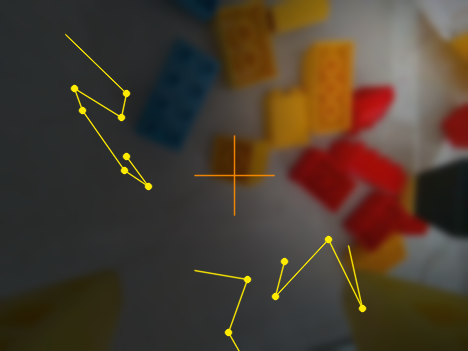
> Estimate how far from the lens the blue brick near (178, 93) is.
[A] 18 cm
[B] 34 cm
[A] 18 cm
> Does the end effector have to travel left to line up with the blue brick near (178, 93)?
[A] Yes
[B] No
[A] Yes
